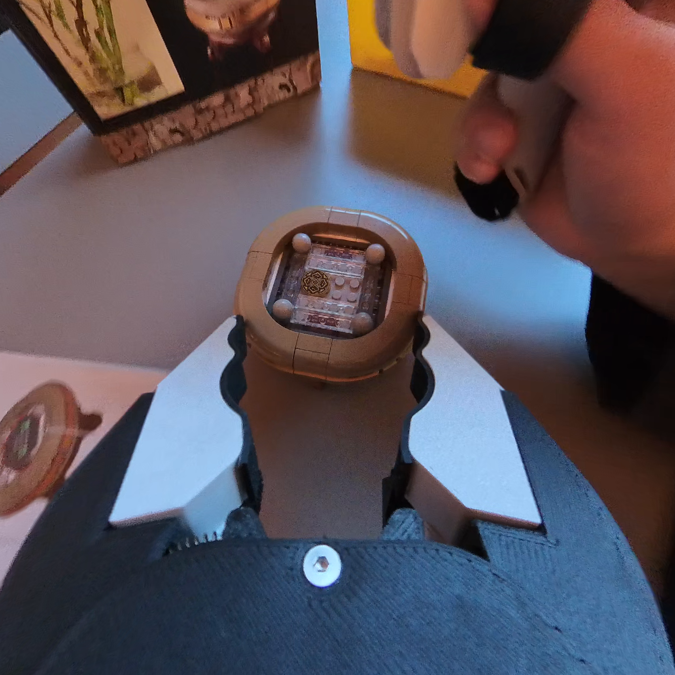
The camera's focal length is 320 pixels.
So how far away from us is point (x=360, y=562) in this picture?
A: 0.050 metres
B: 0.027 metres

A

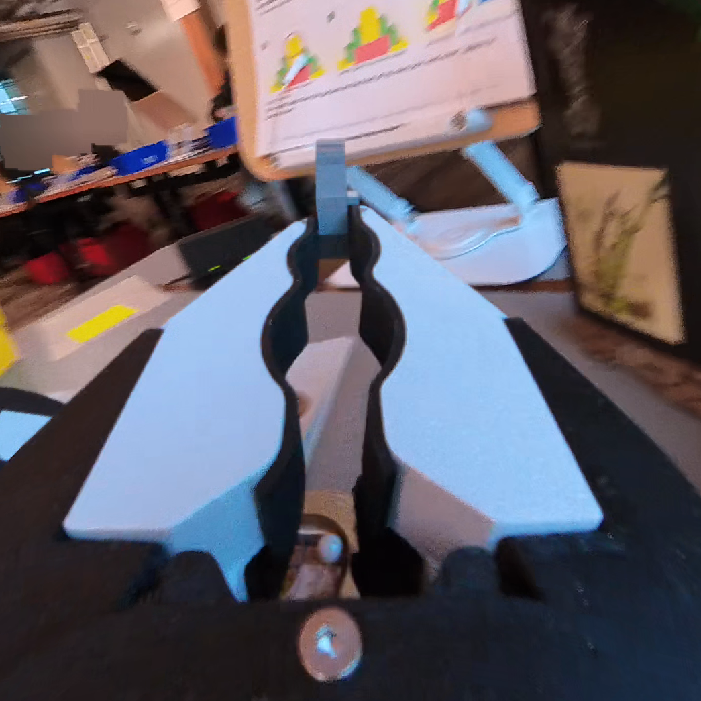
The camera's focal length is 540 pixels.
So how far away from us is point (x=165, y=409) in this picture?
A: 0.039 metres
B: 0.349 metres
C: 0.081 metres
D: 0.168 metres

C

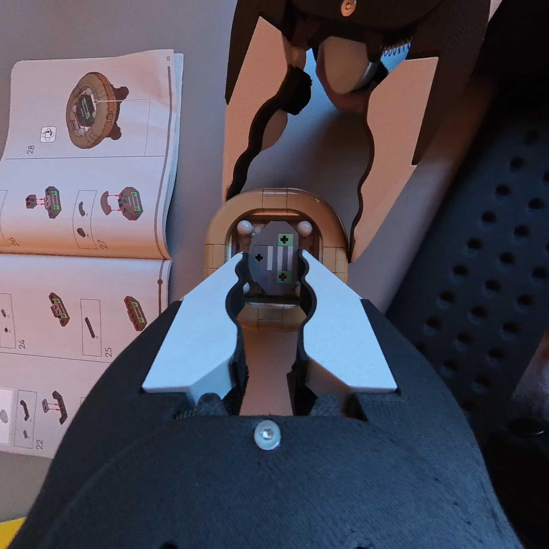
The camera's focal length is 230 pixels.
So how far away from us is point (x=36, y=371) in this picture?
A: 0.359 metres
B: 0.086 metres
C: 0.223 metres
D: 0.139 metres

C

